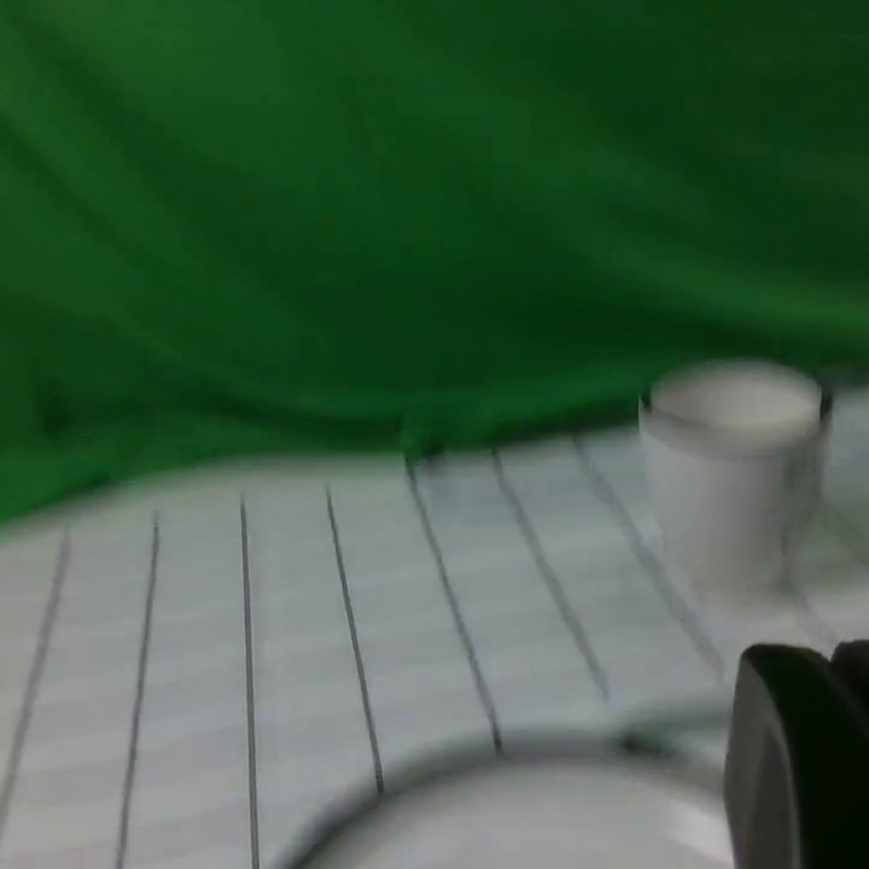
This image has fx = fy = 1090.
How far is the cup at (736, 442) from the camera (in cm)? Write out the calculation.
Actual size ≈ 10.3 cm
Edge pixels: (736, 360), (736, 593)
Size in pixels = 593 - 360 = 233 px
Distance from the camera = focal length * actual size / size in pixels = 1090 * 10.3 / 233 = 48.2 cm
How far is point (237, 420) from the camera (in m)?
0.653
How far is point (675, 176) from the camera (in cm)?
63.3
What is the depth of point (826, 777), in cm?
9.1
